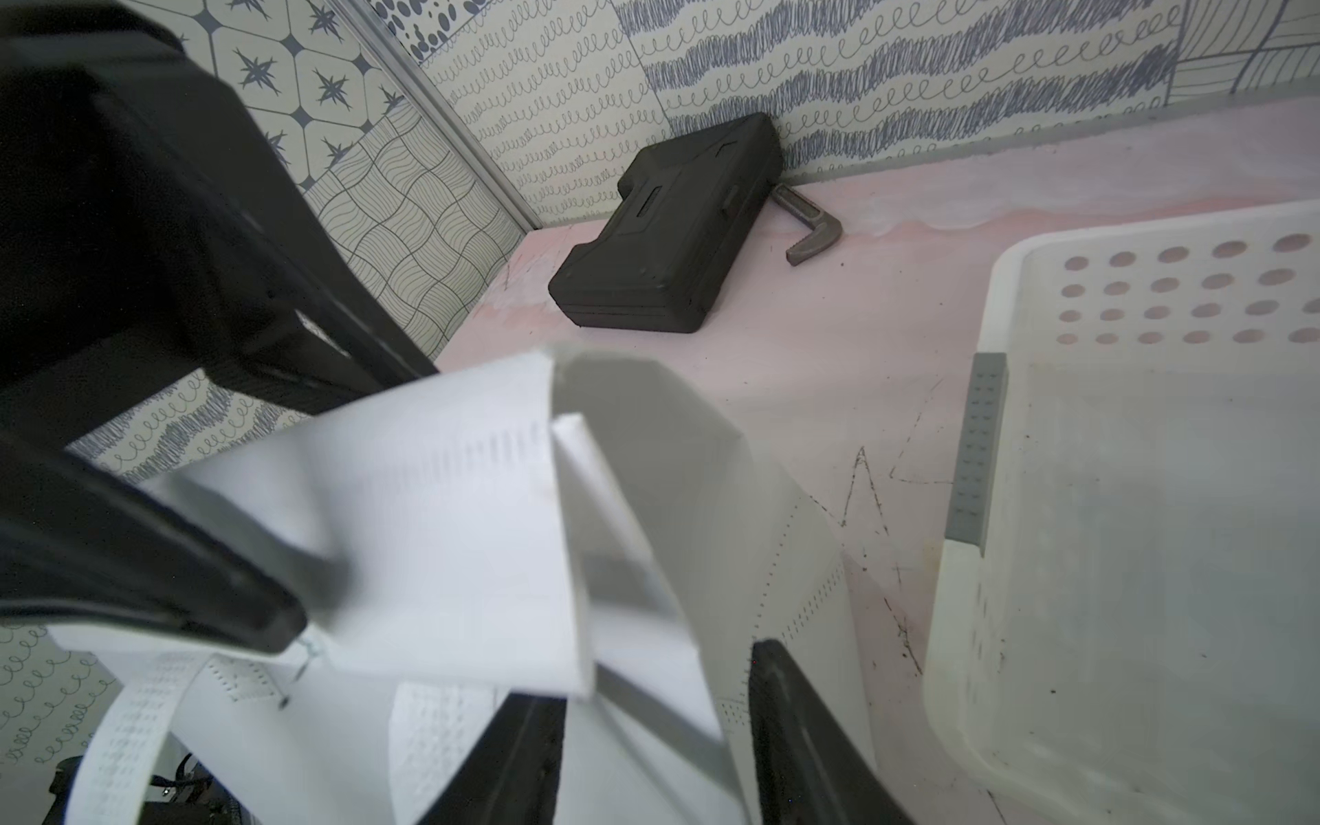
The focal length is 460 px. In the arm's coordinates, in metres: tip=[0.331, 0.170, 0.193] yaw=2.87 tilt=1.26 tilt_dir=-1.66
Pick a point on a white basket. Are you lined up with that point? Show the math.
White basket: pixel (1125, 651)
Where the gripper would land, going straight down: (845, 777)
Error right in the image ≈ 0.122 m
Error up in the image ≈ 0.033 m
Image right, in the arm's axes = (cos(yaw), sin(yaw)) = (cos(2.87), sin(2.87)) = (-0.963, 0.268)
Image up, in the arm's axes = (-sin(yaw), cos(yaw)) = (-0.268, -0.963)
Move = error right × image right + error up × image up = 0.122 × (-0.963, 0.268) + 0.033 × (-0.268, -0.963) = (-0.126, 0.001) m
Goal = tip + move = (0.331, 0.170) + (-0.126, 0.001) = (0.205, 0.171) m
Distance to move = √((-0.126)² + 0.001²) = 0.126 m
Lined up (within 0.02 m)? 0.126 ≥ 0.02, so no
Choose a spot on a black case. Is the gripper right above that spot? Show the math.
Black case: pixel (643, 279)
Where the gripper would land, going straight down: (845, 777)
Error right in the image ≈ -0.072 m
Error up in the image ≈ 0.328 m
Image right, in the arm's axes = (cos(yaw), sin(yaw)) = (cos(2.87), sin(2.87)) = (-0.963, 0.268)
Image up, in the arm's axes = (-sin(yaw), cos(yaw)) = (-0.268, -0.963)
Move = error right × image right + error up × image up = -0.072 × (-0.963, 0.268) + 0.328 × (-0.268, -0.963) = (-0.019, -0.335) m
Goal = tip + move = (0.331, 0.170) + (-0.019, -0.335) = (0.312, -0.165) m
Distance to move = √((-0.019)² + (-0.335)²) = 0.336 m
Lined up (within 0.02 m)? 0.336 ≥ 0.02, so no
